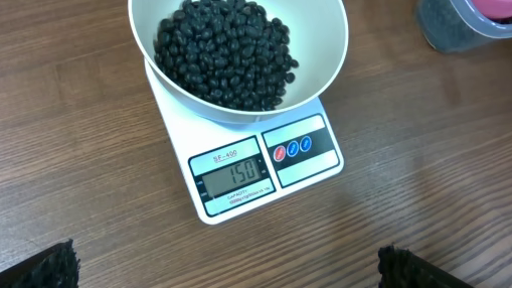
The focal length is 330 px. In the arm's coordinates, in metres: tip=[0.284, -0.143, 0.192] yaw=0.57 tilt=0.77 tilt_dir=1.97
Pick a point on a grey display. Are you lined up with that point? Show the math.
Grey display: pixel (232, 175)
Spot straight below the gripper: (195, 253)
Offset right in the picture ~ 0.030 m
Offset up in the picture ~ 0.067 m
Picture right, in the arm's axes = (cos(yaw), sin(yaw)) = (cos(0.57), sin(0.57)) = (0.842, 0.540)
Picture up, in the arm's axes = (-sin(yaw), cos(yaw)) = (-0.540, 0.842)
Move = offset right * picture right + offset up * picture up = 0.030 * (0.842, 0.540) + 0.067 * (-0.540, 0.842) = (-0.011, 0.073) m
Goal = tip + move = (0.284, -0.143) + (-0.011, 0.073) = (0.273, -0.070) m
Distance to move = sqrt((-0.011)**2 + 0.073**2) = 0.074 m
Lined up (within 0.02 m)? 0.074 >= 0.02, so no
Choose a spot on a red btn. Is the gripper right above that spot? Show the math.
Red btn: pixel (280, 154)
Spot straight below the gripper: (195, 253)
Offset right in the picture ~ 0.074 m
Offset up in the picture ~ 0.089 m
Picture right, in the arm's axes = (cos(yaw), sin(yaw)) = (cos(0.57), sin(0.57)) = (0.842, 0.540)
Picture up, in the arm's axes = (-sin(yaw), cos(yaw)) = (-0.540, 0.842)
Move = offset right * picture right + offset up * picture up = 0.074 * (0.842, 0.540) + 0.089 * (-0.540, 0.842) = (0.014, 0.115) m
Goal = tip + move = (0.284, -0.143) + (0.014, 0.115) = (0.298, -0.028) m
Distance to move = sqrt(0.014**2 + 0.115**2) = 0.116 m
Lined up (within 0.02 m)? 0.116 >= 0.02, so no
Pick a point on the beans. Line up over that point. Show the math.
Beans: pixel (226, 51)
Spot straight below the gripper: (195, 253)
Offset right in the picture ~ 0.015 m
Offset up in the picture ~ 0.163 m
Picture right, in the arm's axes = (cos(yaw), sin(yaw)) = (cos(0.57), sin(0.57)) = (0.842, 0.540)
Picture up, in the arm's axes = (-sin(yaw), cos(yaw)) = (-0.540, 0.842)
Move = offset right * picture right + offset up * picture up = 0.015 * (0.842, 0.540) + 0.163 * (-0.540, 0.842) = (-0.075, 0.145) m
Goal = tip + move = (0.284, -0.143) + (-0.075, 0.145) = (0.209, 0.002) m
Distance to move = sqrt((-0.075)**2 + 0.145**2) = 0.163 m
Already lined up (within 0.02 m)? 0.163 >= 0.02, so no
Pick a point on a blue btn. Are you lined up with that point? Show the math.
Blue btn: pixel (305, 146)
Spot straight below the gripper: (195, 253)
Offset right in the picture ~ 0.099 m
Offset up in the picture ~ 0.099 m
Picture right, in the arm's axes = (cos(yaw), sin(yaw)) = (cos(0.57), sin(0.57)) = (0.842, 0.540)
Picture up, in the arm's axes = (-sin(yaw), cos(yaw)) = (-0.540, 0.842)
Move = offset right * picture right + offset up * picture up = 0.099 * (0.842, 0.540) + 0.099 * (-0.540, 0.842) = (0.030, 0.137) m
Goal = tip + move = (0.284, -0.143) + (0.030, 0.137) = (0.314, -0.006) m
Distance to move = sqrt(0.030**2 + 0.137**2) = 0.140 m
Lined up (within 0.02 m)? 0.140 >= 0.02, so no
